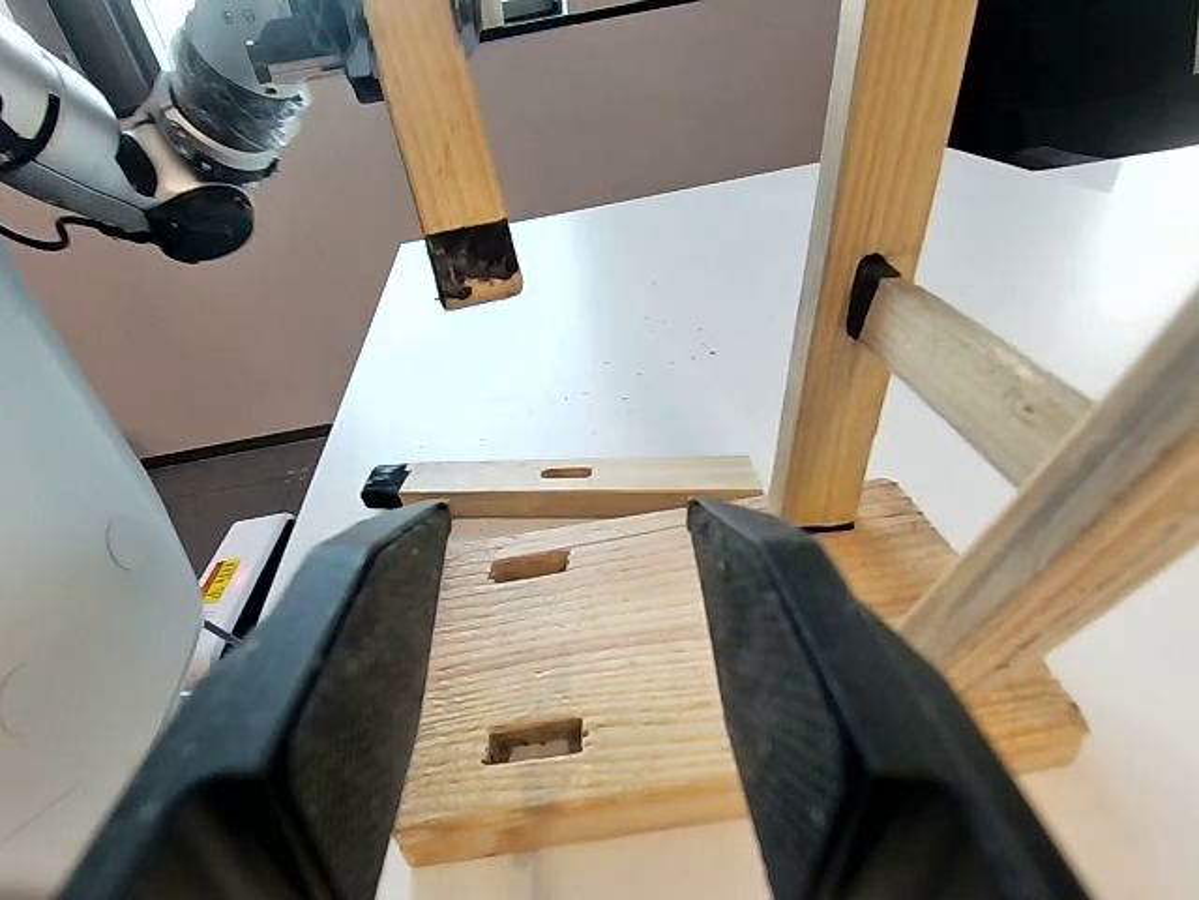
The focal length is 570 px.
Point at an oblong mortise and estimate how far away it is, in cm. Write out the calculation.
Pixel: (551, 561)
Edge pixels: (489, 572), (568, 560)
Apparent size = √((568 - 489)² + (572 - 560)²) = 80 px
True size ≈ 3.9 cm
Depth = focal length · true size / apparent size = 570 · 3.9 / 80 = 27.8 cm
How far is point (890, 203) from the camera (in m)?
0.190
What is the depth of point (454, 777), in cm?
20.0
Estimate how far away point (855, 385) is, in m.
0.220
